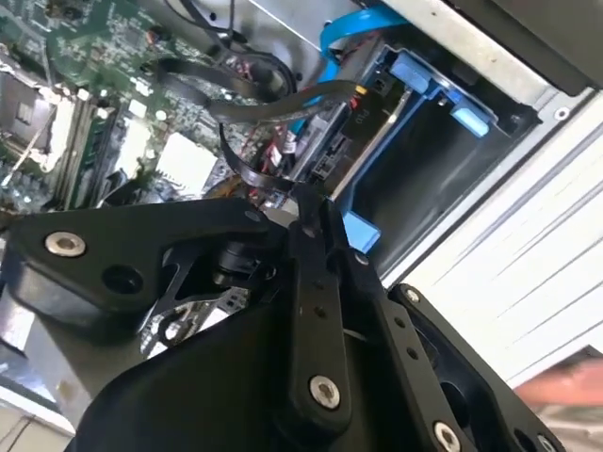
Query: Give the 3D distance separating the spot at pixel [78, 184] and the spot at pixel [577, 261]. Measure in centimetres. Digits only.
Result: 47.4
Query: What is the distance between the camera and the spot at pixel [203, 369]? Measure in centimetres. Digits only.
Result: 6.7
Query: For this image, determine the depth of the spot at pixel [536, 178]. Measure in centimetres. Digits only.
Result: 31.4
